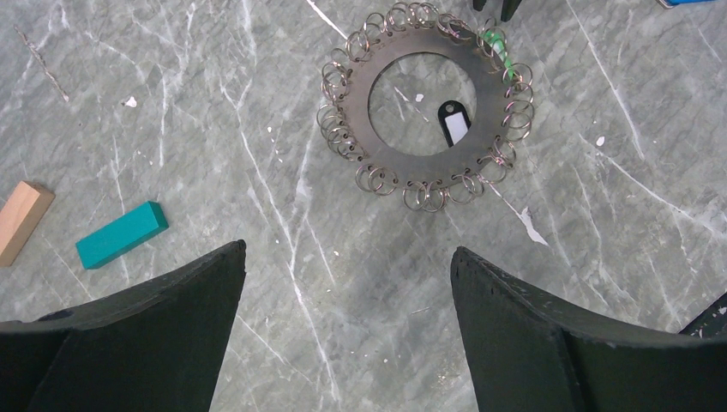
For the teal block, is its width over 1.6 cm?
Yes.
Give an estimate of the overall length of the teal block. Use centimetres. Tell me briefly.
Approximately 8.1 cm.
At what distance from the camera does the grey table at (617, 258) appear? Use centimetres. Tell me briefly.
That's 27.0 cm.
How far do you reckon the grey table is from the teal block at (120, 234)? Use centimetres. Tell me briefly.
That's roughly 39.4 cm.
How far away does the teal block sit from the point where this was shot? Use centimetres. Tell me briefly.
30.9 cm.
